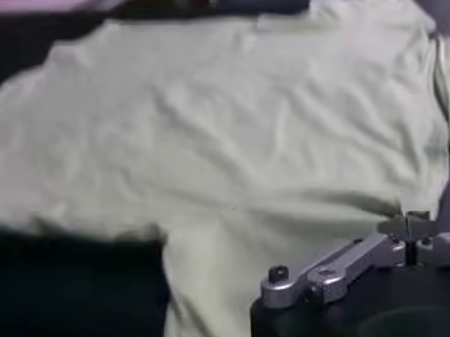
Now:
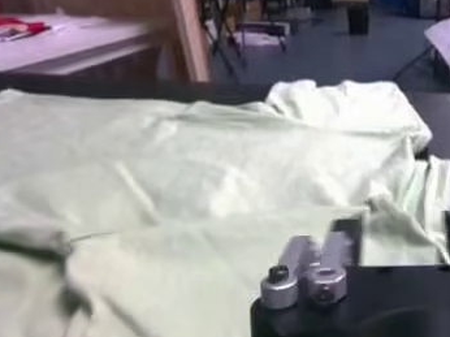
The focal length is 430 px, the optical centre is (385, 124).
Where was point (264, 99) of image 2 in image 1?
[308, 8]
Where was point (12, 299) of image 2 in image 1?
[231, 124]
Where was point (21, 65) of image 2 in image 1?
[82, 1]
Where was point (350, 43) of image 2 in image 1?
out of view
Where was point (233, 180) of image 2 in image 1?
[314, 61]
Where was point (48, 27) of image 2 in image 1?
out of view
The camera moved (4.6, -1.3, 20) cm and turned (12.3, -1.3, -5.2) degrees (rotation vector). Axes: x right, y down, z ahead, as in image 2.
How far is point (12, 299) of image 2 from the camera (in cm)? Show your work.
Match in image 1: (231, 124)
Lens distortion: small
With the camera's turn undone = (231, 124) rotated by (-12.3, 1.3, 5.2) degrees = (235, 203)
Shift in x = 235 − 12 = 223 px
Pixels from centre = 235 − 385 = -150 px
Depth = (focal length × move right − pixels from centre × move ahead) ÷ shift = (430 × 4.6 − (-150) × 20) ÷ 223 = (1978 − (-3000)) ÷ 223 = 4978 ÷ 223 = 22.3 cm
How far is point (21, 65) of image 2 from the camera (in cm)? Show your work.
Match in image 1: (82, 1)
Lens distortion: too large to triangulate
Estimated depth ≈ 76.6 cm
